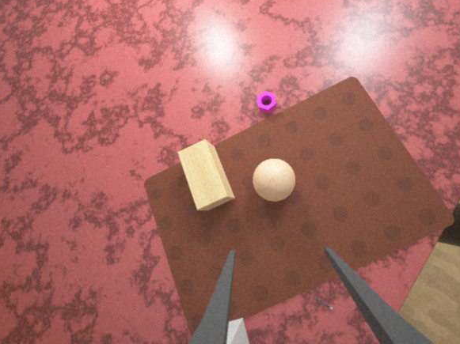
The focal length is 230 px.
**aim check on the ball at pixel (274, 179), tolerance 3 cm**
Yes

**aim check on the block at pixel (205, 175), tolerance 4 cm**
No

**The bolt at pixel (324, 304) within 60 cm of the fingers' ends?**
Yes

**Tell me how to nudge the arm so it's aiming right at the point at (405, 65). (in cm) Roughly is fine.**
26 cm right, then 19 cm up

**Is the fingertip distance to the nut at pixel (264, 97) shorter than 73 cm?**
Yes

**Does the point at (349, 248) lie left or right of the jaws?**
Right

